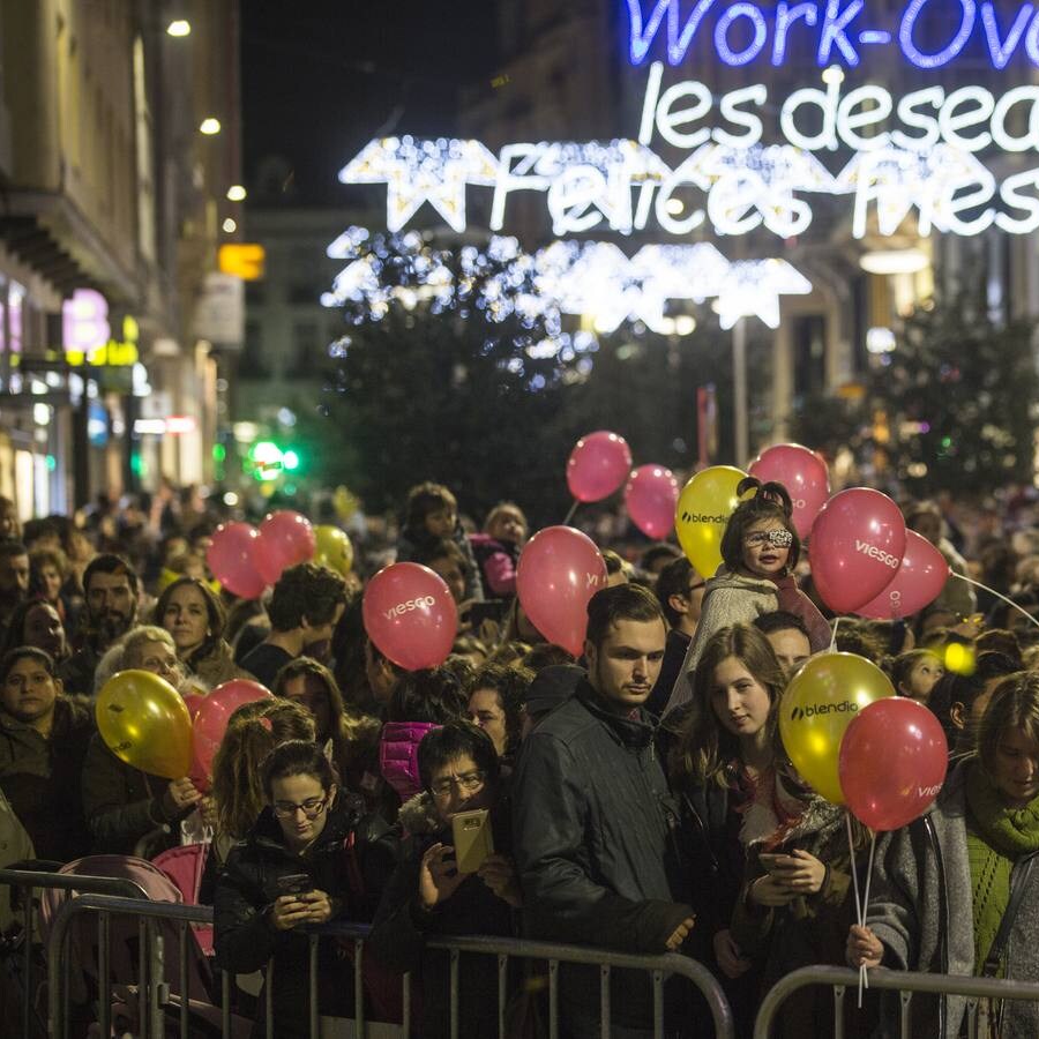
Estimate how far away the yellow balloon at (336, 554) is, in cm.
1434.4
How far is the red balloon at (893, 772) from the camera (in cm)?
549.2
